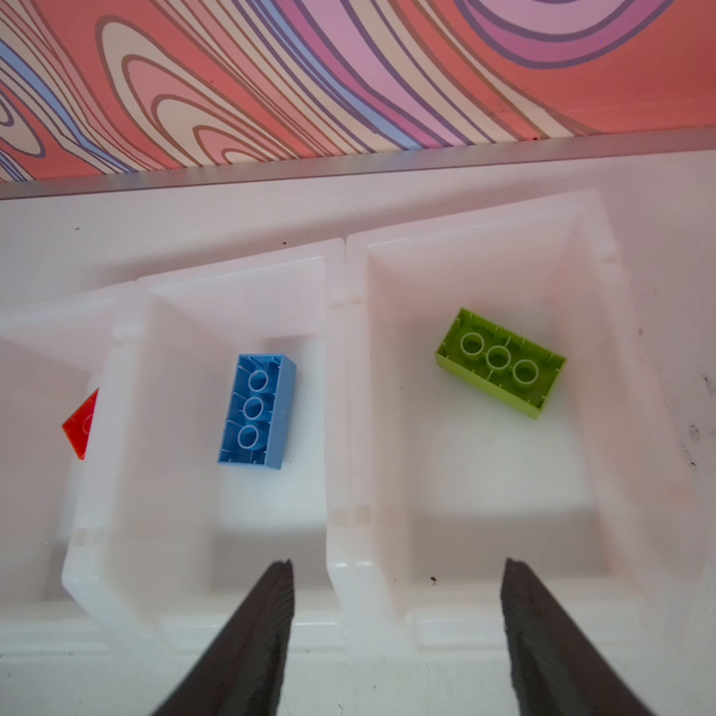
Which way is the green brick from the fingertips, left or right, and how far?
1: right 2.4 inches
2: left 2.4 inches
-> 1
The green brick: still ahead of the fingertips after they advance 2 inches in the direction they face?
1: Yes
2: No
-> 1
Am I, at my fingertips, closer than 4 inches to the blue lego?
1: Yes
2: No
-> 2
